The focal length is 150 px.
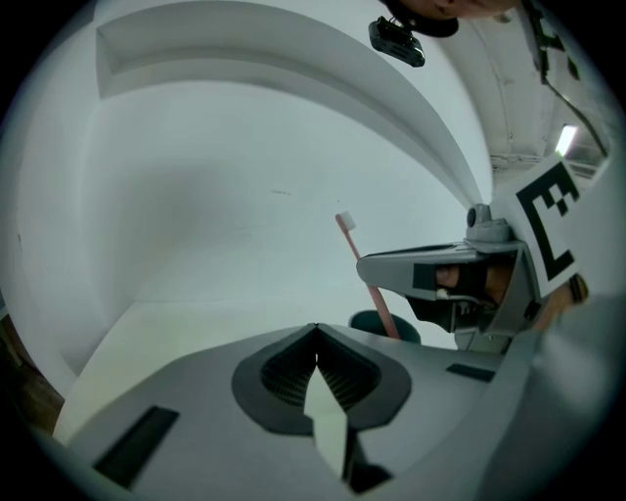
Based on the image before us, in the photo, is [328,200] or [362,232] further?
[362,232]

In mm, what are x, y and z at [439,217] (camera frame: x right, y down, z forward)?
(804, -203, 752)

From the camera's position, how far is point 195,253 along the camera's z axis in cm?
29.1

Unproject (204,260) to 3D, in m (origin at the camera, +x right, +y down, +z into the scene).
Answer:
(-0.255, 0.026, 0.305)

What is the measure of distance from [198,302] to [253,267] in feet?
0.580

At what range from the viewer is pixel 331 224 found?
1.423 ft

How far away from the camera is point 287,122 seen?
29.7 centimetres

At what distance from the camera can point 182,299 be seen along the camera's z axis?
29.5 centimetres

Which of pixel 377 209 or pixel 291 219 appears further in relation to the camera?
pixel 377 209

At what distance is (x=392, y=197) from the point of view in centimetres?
51.4

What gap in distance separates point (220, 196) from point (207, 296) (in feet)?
0.833

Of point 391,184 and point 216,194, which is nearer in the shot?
point 216,194

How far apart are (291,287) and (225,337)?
0.749 ft

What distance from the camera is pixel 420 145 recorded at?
514 mm

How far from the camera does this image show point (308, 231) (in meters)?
0.408

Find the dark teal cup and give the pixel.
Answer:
[374,322]

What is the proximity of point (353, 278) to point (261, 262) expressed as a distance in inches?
13.43

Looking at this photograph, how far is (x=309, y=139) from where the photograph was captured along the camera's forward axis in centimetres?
33.3
